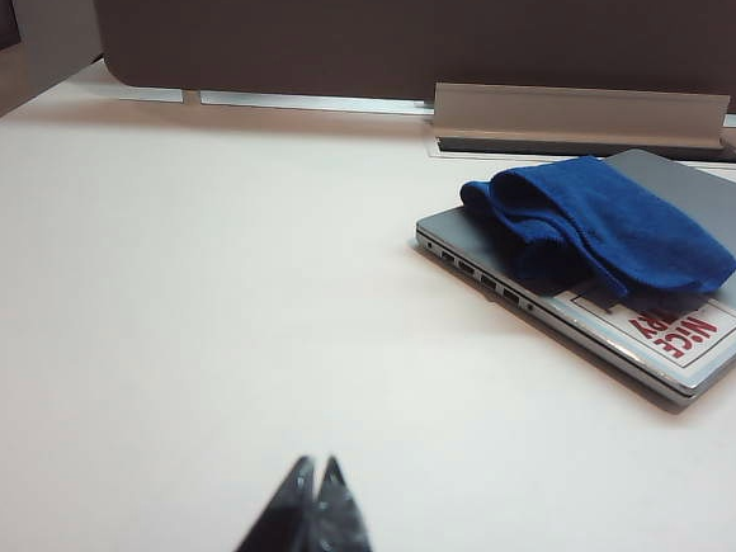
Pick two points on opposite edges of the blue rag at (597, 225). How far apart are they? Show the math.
True span ≈ 18.8 cm
Edge pixels: (462, 199), (727, 251)
Apparent span = √((727 − 462)² + (251 − 199)²) = 270 px
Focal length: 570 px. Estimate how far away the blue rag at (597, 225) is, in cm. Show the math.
Distance = focal length × true span / apparent span = 570 × 18.8 / 270 = 39.7 cm
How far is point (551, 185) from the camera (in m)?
0.401
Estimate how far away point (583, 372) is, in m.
0.343
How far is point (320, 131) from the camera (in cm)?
69.5
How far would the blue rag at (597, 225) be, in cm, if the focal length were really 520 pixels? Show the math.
Distance = focal length × true span / apparent span = 520 × 18.8 / 270 = 36.2 cm
